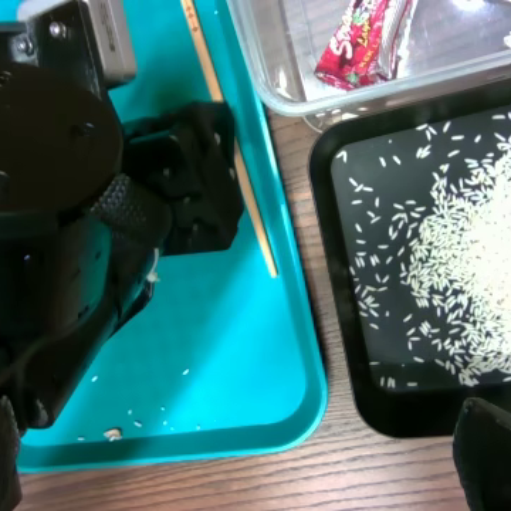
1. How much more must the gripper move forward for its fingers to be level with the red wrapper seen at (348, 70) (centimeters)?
21.2 cm
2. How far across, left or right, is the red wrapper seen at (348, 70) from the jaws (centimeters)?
right by 6.5 cm
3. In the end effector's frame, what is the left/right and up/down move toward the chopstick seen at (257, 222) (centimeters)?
right by 1.5 cm, then down by 3.6 cm
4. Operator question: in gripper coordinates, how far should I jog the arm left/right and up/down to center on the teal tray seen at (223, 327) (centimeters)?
left by 0.8 cm, then down by 11.1 cm
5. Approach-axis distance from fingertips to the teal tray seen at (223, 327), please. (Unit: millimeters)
203 mm
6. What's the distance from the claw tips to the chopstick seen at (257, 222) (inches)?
8.5 in
